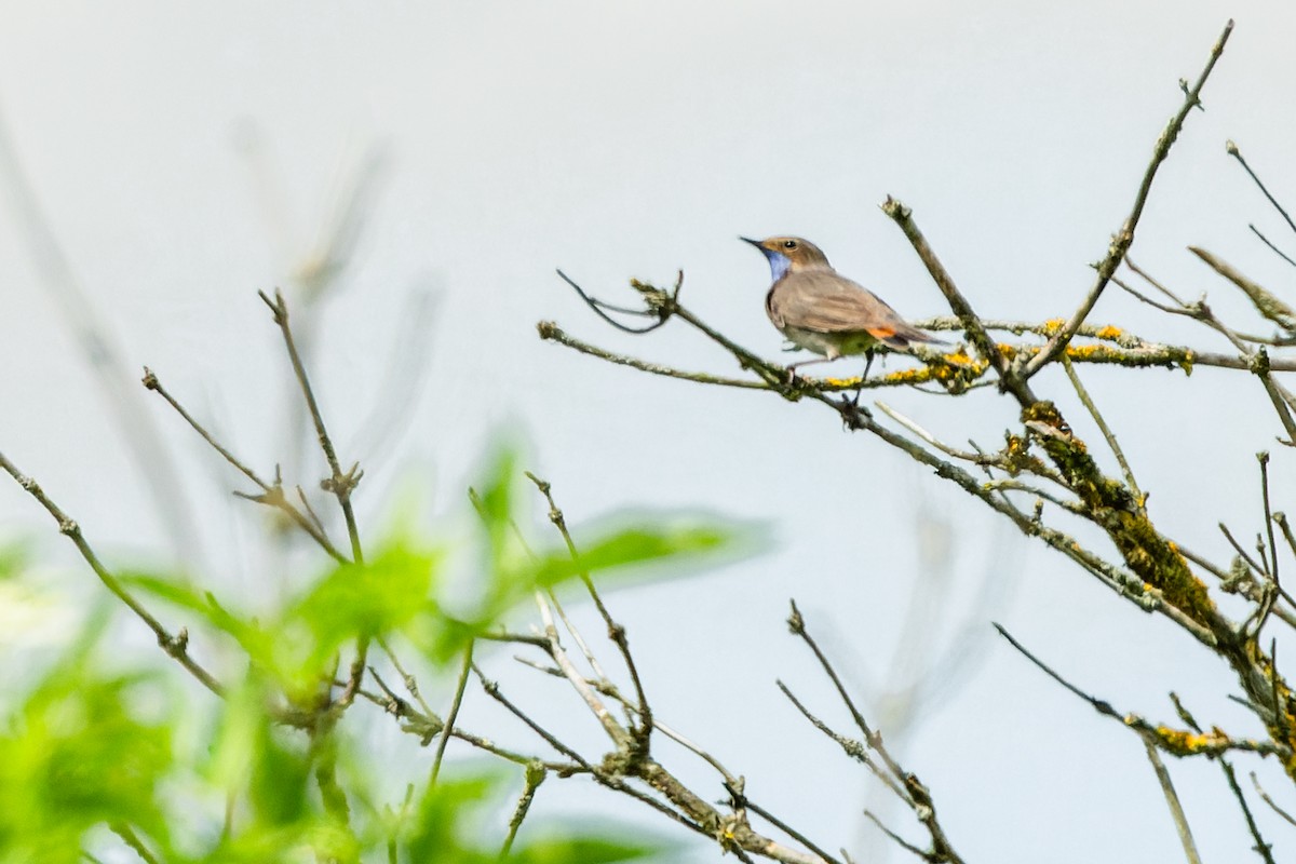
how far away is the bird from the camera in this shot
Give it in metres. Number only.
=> 1.37
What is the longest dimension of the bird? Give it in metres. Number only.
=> 0.13
